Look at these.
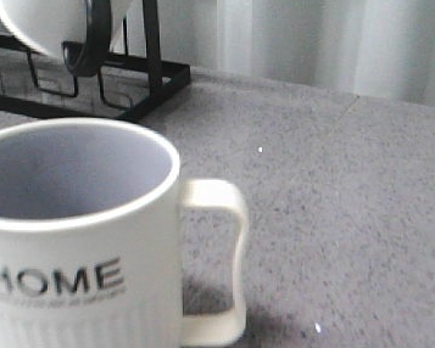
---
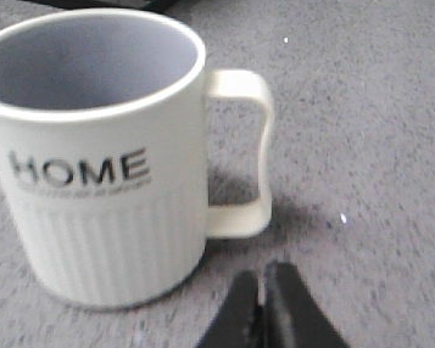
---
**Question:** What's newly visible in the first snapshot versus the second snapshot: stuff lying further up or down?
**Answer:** up

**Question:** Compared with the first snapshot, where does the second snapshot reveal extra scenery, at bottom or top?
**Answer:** bottom

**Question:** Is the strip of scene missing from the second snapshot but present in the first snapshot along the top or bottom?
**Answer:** top

